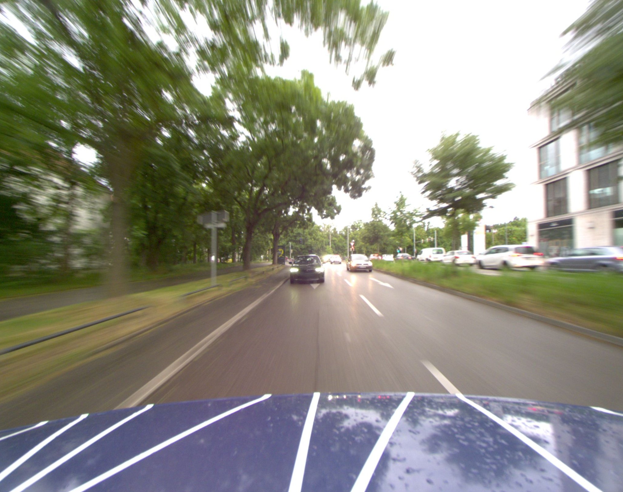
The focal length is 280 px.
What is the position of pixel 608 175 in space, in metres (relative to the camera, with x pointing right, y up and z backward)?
(22.88, 5.37, -21.05)

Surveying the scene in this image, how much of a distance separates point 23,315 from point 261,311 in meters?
5.54

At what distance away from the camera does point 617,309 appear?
5.23 m

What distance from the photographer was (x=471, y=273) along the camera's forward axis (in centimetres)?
1106

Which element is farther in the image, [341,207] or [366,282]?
[341,207]

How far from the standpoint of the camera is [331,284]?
45.8ft

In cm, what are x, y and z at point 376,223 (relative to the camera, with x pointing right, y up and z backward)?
(672, 228, -2866)

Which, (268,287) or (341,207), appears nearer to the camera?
(268,287)

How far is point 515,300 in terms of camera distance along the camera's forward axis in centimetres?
701

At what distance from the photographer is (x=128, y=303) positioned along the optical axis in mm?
6624

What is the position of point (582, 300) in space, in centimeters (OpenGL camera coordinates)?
(602, -122, -600)

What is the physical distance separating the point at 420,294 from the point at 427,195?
5.74 meters

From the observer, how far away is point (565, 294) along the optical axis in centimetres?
682

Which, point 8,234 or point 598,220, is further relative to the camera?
point 598,220

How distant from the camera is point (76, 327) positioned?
527 centimetres

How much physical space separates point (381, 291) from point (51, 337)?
383 inches

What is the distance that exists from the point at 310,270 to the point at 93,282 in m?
9.35

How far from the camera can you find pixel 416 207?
20.4 metres

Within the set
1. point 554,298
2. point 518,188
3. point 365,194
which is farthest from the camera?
point 365,194

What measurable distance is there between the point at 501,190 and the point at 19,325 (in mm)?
14257

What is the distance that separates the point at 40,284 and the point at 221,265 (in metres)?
16.9

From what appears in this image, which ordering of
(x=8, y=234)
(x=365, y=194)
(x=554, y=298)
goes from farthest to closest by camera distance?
1. (x=365, y=194)
2. (x=8, y=234)
3. (x=554, y=298)

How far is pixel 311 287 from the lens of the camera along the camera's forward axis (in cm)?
1330
